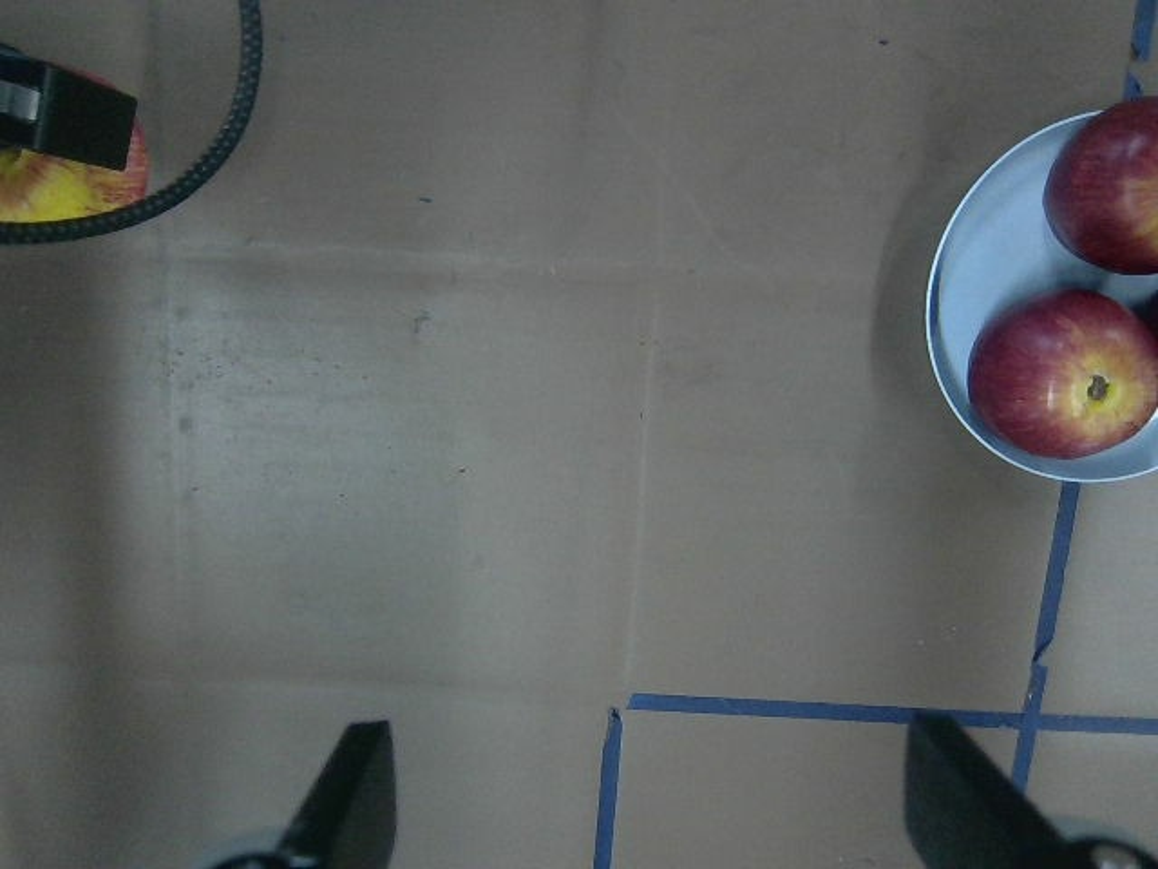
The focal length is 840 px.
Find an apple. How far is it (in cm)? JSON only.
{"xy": [1063, 366], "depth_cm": 37.4}
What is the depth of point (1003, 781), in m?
0.120
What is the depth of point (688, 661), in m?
0.474
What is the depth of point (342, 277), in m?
0.434
